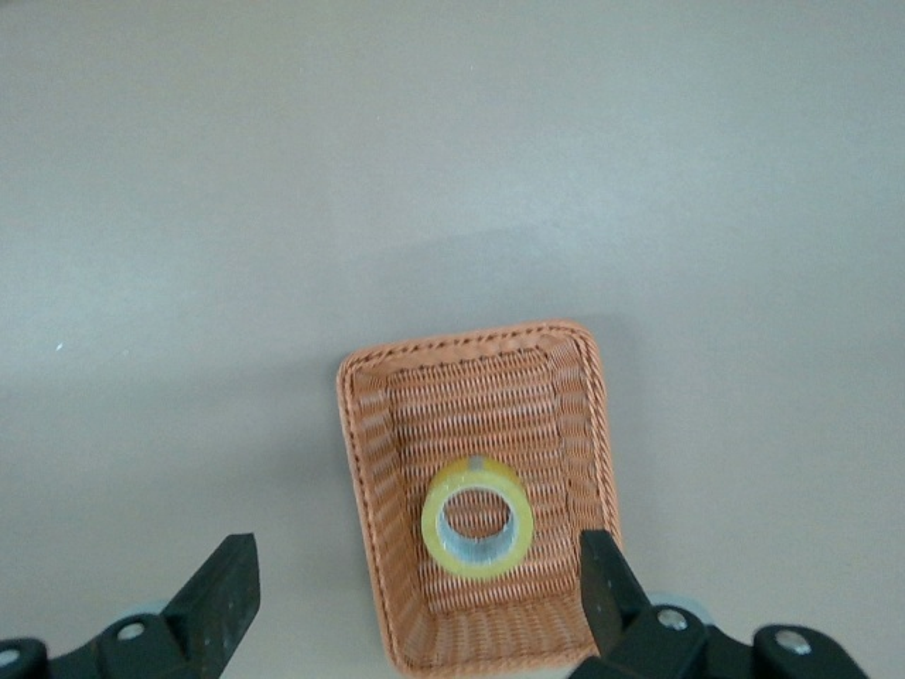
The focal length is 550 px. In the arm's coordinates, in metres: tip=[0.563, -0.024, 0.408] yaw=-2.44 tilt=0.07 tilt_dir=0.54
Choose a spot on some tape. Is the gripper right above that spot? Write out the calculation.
Tape: pixel (481, 563)
Spot straight below the gripper: (466, 359)
Error right in the image ≈ 0.014 m
Error up in the image ≈ -0.204 m
Image right, in the arm's axes = (cos(yaw), sin(yaw)) = (cos(-2.44), sin(-2.44)) = (-0.764, -0.645)
Image up, in the arm's axes = (-sin(yaw), cos(yaw)) = (0.645, -0.764)
Move = error right × image right + error up × image up = 0.014 × (-0.764, -0.645) + (-0.204) × (0.645, -0.764) = (-0.142, 0.147) m
Goal = tip + move = (0.563, -0.024) + (-0.142, 0.147) = (0.421, 0.123) m
Distance to move = √((-0.142)² + 0.147²) = 0.204 m
Lined up (within 0.02 m)? 0.204 ≥ 0.02, so no
